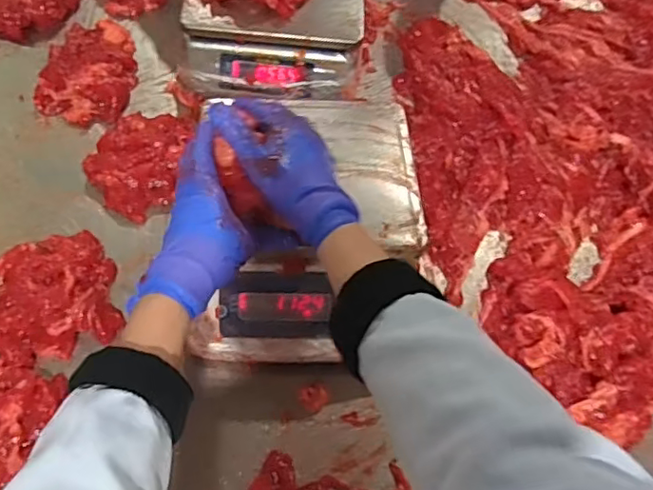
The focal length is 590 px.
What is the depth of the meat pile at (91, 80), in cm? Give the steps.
Edge pixels: (76, 23), (77, 127)
Actual size ≈ 14.2 cm
Size in the image = √((77 - 76)² + (127 - 23)²) = 104 px
Depth = focal length × actual size / size in the image = 590 × 14.2 / 104 = 80.6 cm
